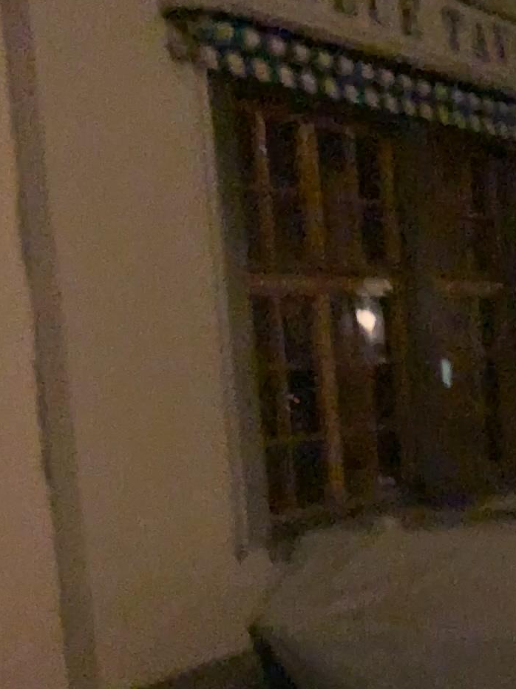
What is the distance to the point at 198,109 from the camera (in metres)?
5.12

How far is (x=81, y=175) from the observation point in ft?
15.1

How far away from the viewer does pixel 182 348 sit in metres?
4.91

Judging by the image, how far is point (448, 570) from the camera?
462 cm

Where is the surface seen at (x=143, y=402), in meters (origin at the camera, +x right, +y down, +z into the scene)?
(-0.45, 0.23, 4.72)

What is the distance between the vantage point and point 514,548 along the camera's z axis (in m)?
4.46

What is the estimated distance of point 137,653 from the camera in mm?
4580

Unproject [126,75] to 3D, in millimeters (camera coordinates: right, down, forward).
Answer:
(-510, -1046, 4819)

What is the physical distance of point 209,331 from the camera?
5035mm

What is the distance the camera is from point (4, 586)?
165 inches

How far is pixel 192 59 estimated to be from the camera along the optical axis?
5.11 metres
